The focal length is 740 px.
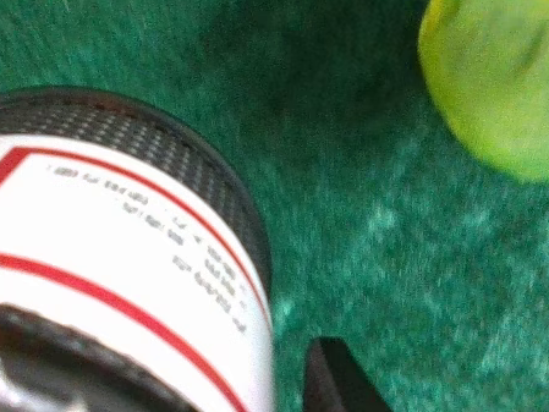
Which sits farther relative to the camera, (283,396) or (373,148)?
(283,396)

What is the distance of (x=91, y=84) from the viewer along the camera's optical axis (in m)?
0.282

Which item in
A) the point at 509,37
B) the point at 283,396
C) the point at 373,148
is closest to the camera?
the point at 509,37

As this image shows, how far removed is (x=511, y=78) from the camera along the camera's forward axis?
0.237m

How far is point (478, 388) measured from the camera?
1.125 ft

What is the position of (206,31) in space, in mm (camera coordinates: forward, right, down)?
(279, -26, -66)

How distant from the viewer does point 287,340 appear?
328 millimetres

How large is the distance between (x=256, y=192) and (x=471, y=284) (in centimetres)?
10.2

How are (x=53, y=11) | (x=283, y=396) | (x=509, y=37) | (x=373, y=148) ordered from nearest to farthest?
(x=509, y=37) < (x=53, y=11) < (x=373, y=148) < (x=283, y=396)

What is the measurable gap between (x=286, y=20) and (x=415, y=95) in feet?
0.193

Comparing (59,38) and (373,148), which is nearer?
(59,38)

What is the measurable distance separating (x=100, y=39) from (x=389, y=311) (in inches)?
6.50

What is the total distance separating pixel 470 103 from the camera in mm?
246

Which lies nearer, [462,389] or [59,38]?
[59,38]

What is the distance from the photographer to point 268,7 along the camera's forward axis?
27.8 cm

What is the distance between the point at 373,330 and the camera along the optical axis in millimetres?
329

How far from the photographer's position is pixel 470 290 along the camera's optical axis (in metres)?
0.325

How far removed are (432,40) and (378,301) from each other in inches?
4.77

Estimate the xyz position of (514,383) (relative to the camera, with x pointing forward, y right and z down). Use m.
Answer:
(0.343, 0.108, 0.080)

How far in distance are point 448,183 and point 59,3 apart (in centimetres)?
16.8

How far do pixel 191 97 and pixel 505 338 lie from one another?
0.571ft

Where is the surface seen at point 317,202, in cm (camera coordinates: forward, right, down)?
(30.7, 1.8, -0.2)

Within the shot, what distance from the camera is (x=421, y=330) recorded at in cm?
33.1
